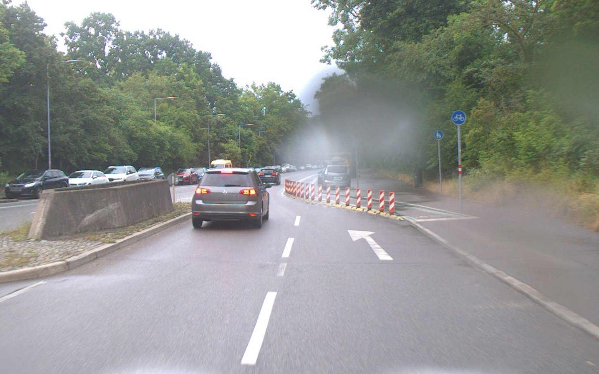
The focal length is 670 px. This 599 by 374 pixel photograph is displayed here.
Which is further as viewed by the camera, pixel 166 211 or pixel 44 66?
pixel 44 66

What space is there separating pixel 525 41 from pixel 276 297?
82.4ft

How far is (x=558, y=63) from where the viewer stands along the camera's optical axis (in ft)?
103

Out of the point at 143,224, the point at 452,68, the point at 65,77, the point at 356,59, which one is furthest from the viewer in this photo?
the point at 356,59

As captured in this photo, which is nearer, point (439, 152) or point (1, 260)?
point (1, 260)

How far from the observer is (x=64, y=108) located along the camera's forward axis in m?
49.3

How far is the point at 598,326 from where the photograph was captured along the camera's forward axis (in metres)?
6.53

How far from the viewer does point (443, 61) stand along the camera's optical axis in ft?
114

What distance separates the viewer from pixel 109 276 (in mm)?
9656

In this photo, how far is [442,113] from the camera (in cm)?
3123

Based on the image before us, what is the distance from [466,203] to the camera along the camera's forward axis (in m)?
24.0

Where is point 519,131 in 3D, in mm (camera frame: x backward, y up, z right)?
(-26238, 2060, 8611)

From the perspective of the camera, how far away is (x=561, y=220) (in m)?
16.3

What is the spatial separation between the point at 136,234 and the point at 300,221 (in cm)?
595

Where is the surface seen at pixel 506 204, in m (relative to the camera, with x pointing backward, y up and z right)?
(-21.72, -0.54, 6.68)

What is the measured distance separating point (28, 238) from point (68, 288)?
13.2 ft

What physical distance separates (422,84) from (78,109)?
27.6 m

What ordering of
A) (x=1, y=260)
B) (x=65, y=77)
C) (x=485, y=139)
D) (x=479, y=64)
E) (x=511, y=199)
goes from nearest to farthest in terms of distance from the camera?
(x=1, y=260), (x=511, y=199), (x=485, y=139), (x=479, y=64), (x=65, y=77)

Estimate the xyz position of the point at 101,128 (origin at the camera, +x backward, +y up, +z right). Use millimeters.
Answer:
(-57205, 4822, -17012)

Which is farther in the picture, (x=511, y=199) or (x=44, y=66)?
(x=44, y=66)

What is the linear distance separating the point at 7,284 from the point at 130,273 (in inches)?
67.8

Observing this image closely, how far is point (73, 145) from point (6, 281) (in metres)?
41.8

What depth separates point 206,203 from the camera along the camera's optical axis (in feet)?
50.4
